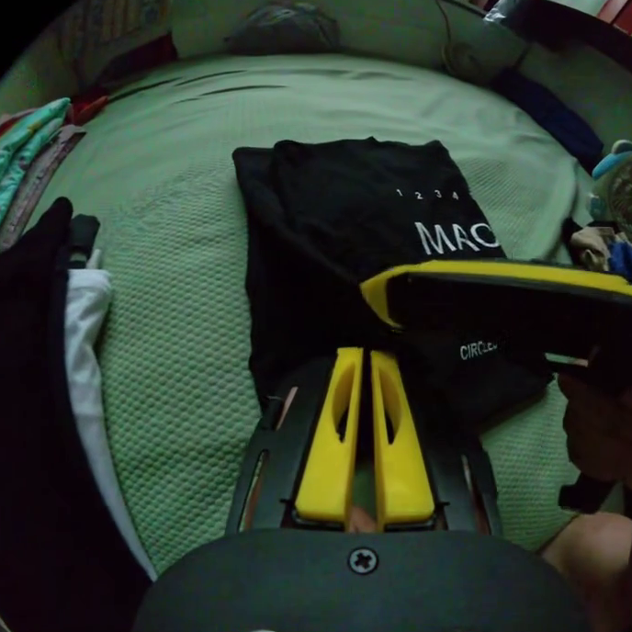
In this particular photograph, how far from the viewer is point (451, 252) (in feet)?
0.80

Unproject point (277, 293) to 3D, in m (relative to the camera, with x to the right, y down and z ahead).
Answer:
(-0.031, -0.018, 0.209)

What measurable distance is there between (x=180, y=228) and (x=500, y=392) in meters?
0.35

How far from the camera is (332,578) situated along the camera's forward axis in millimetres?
34

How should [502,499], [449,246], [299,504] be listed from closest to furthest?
[299,504] < [502,499] < [449,246]

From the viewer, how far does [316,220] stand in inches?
9.20

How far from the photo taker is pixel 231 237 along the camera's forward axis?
0.24 m

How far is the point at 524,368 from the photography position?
19.4 cm

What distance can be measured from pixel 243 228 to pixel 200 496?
235mm

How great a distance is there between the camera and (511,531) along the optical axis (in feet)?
0.44

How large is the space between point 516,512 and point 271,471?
252 millimetres

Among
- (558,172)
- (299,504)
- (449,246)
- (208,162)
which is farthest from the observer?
(558,172)

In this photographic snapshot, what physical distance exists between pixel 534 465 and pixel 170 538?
33.9 cm

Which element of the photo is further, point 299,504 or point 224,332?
point 224,332

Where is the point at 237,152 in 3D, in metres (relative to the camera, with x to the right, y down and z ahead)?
(-0.100, -0.195, 0.277)

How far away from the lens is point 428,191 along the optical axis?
28.4 centimetres

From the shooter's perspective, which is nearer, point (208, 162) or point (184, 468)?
point (184, 468)

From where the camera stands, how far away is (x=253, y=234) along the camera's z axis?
0.24 meters

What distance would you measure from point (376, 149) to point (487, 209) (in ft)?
0.58

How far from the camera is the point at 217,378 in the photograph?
18.5cm

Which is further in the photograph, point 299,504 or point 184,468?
point 184,468

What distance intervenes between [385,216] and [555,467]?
328 millimetres

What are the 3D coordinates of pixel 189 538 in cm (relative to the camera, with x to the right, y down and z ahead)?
(-10.7, 15.6, 13.5)
